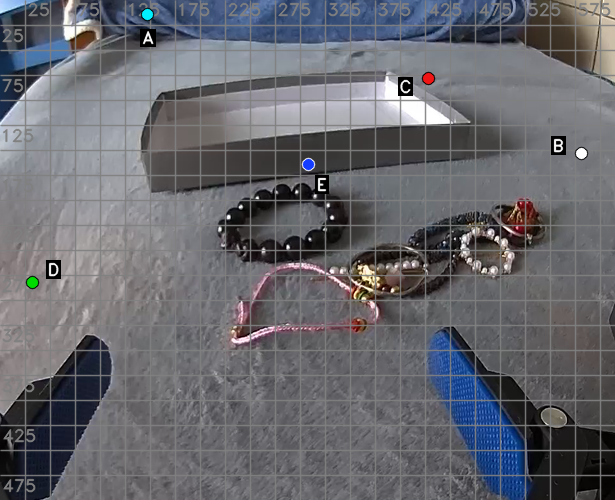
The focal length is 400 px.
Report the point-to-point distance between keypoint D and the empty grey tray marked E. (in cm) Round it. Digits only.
23

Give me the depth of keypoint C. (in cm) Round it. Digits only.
60

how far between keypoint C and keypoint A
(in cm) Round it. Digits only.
78

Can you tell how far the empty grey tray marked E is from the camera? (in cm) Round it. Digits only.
32

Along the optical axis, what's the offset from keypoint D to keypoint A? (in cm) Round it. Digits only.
66

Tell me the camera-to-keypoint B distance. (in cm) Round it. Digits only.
39

